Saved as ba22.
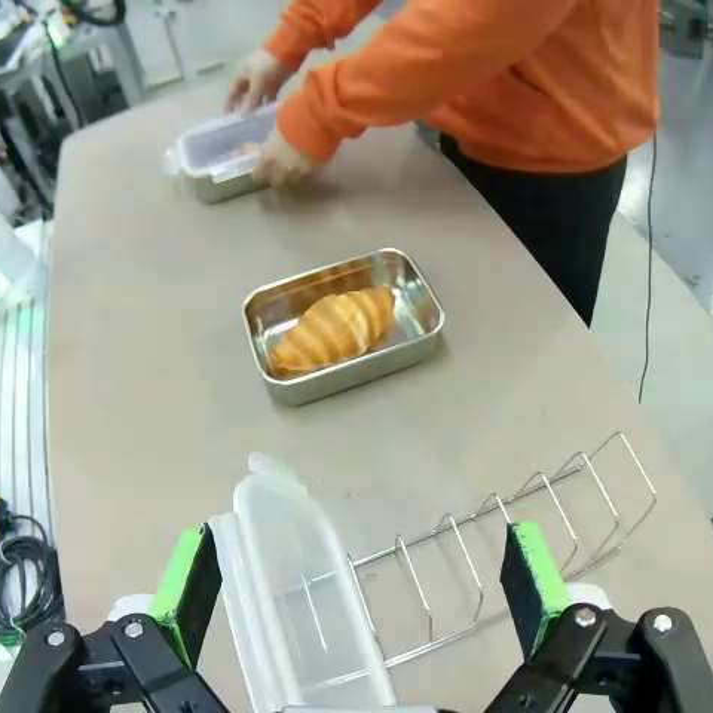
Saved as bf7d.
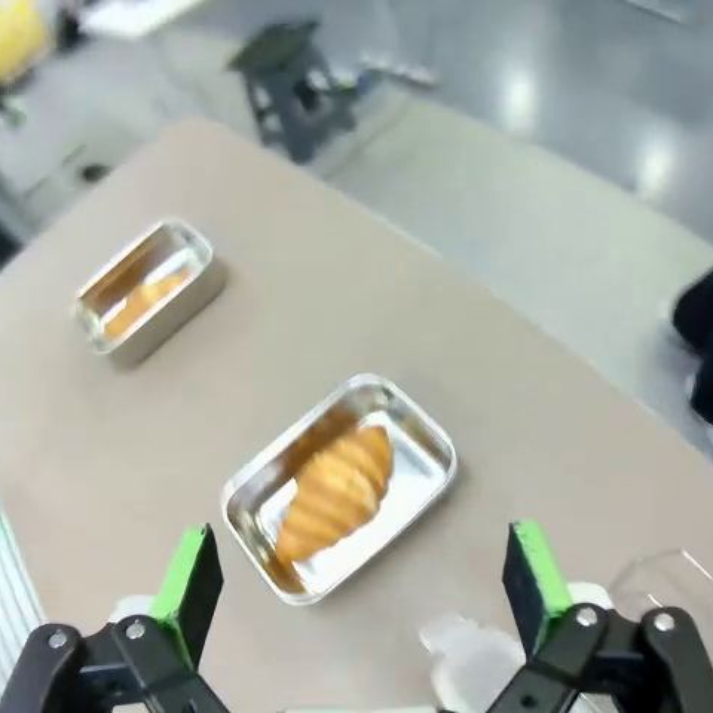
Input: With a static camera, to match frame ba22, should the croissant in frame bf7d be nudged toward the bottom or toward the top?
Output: toward the top
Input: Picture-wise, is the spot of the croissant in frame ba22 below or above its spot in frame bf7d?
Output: above
